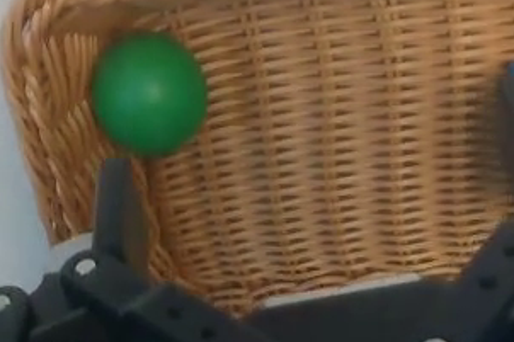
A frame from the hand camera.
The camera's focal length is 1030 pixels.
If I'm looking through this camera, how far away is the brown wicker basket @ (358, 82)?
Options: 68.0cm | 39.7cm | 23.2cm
39.7cm
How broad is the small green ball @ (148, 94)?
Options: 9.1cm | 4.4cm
4.4cm
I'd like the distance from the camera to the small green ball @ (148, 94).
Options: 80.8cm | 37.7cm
37.7cm
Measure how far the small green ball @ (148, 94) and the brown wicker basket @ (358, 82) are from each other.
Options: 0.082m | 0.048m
0.082m
